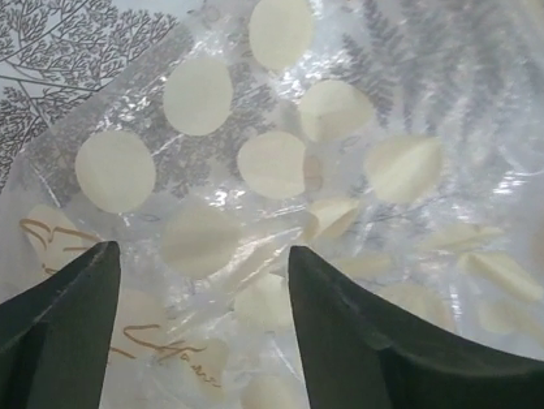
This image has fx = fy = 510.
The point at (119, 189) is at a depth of 20.2 centimetres.
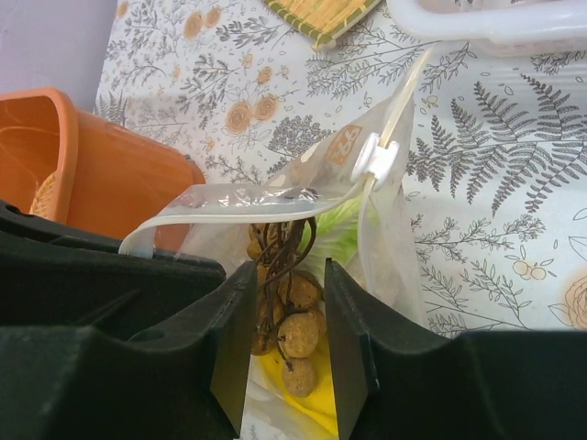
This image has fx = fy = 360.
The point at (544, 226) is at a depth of 23.7 centimetres.
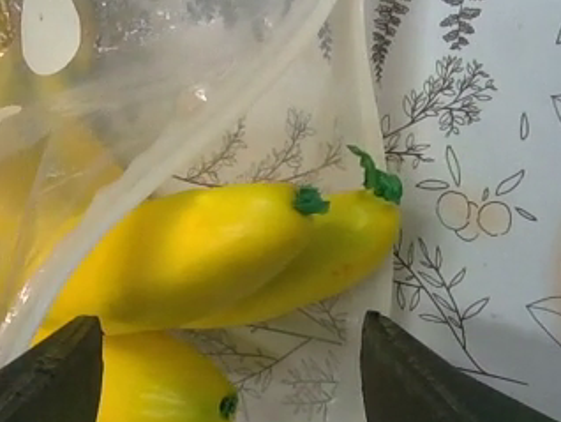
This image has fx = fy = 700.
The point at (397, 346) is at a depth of 12.4 centimetres.
